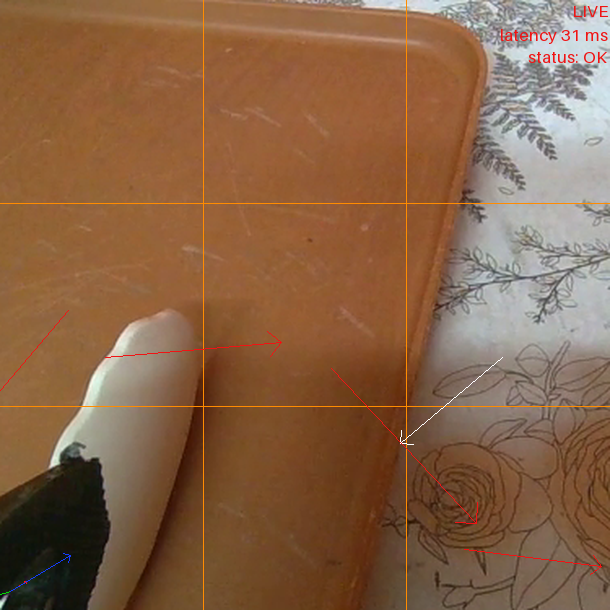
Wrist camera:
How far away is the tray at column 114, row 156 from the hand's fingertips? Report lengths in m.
0.183
